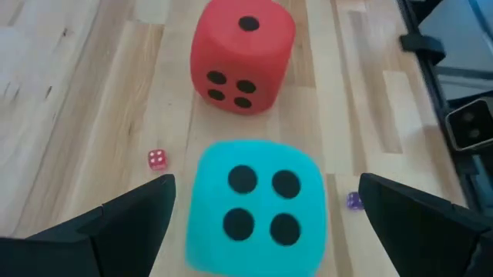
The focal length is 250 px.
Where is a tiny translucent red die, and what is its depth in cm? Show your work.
Pixel: (156, 157)
Opposite edges: (157, 149), (157, 170)
Apparent size = 170 - 149 = 21 px
Real size: about 1.8 cm
Distance from the camera = focal length * real size / apparent size = 250 * 1.8 / 21 = 21.4 cm
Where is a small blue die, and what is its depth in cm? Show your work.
Pixel: (257, 231)
Opposite edges: (190, 208), (326, 208)
Apparent size = 326 - 190 = 136 px
Real size: about 7.7 cm
Distance from the camera = focal length * real size / apparent size = 250 * 7.7 / 136 = 14.2 cm
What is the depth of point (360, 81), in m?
0.29
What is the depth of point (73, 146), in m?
0.22
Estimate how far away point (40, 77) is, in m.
0.24
